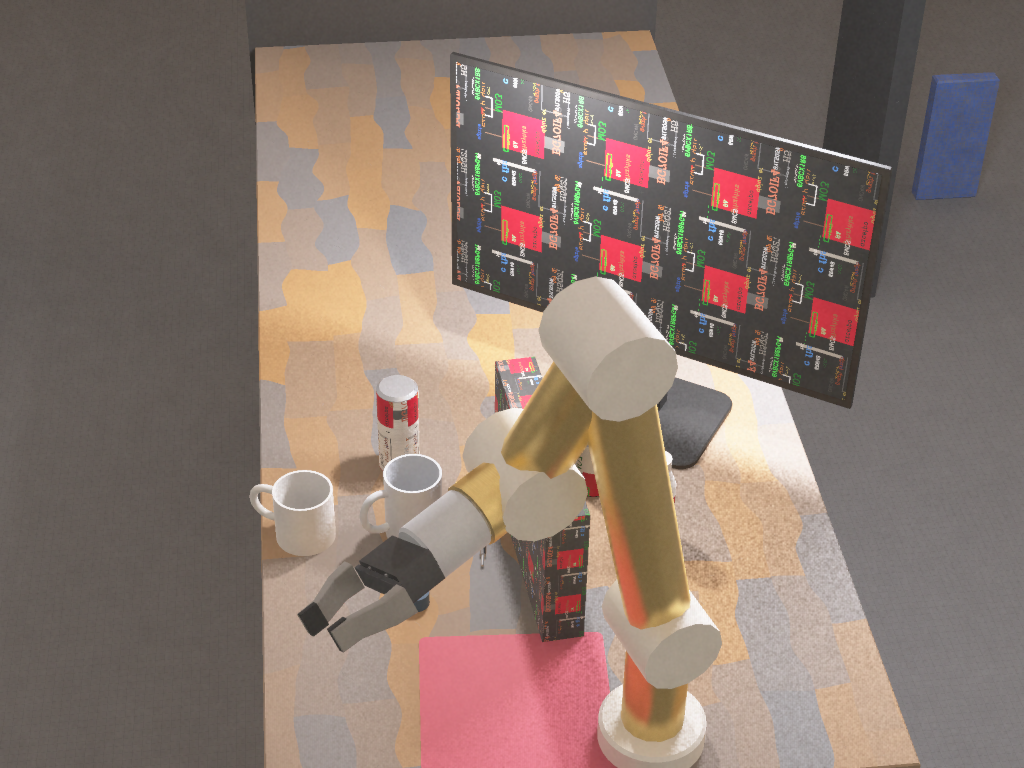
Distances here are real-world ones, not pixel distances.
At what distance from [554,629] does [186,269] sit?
2.172 metres

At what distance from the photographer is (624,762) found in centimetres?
196.4

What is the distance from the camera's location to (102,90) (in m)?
4.683

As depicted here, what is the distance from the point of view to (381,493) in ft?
7.221

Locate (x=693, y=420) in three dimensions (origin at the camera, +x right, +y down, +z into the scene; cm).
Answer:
(24.4, 4.9, 243.1)

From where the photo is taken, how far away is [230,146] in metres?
4.478

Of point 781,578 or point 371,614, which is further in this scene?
point 781,578

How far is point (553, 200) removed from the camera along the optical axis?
2312 mm

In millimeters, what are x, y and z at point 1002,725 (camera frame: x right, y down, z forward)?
(830, 578, 3064)

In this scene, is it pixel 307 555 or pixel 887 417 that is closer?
pixel 307 555

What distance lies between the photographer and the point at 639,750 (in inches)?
77.03

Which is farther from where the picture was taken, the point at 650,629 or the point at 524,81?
the point at 524,81

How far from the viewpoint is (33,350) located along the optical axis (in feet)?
12.566

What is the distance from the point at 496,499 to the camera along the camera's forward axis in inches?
68.26

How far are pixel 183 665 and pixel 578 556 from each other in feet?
4.288

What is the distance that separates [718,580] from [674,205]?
463 millimetres

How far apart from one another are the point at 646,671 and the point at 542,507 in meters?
0.230
